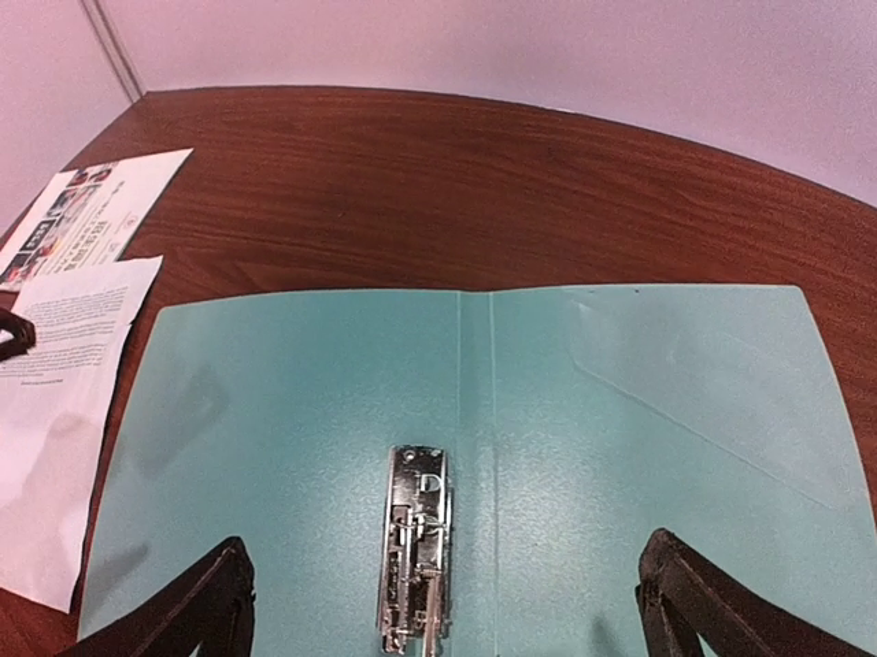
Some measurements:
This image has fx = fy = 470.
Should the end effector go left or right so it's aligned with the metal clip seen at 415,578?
Left.
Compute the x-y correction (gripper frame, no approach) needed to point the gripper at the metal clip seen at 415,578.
1.2 cm to the left, 10.3 cm down.
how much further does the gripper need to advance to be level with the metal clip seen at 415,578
Approximately 6.8 cm.
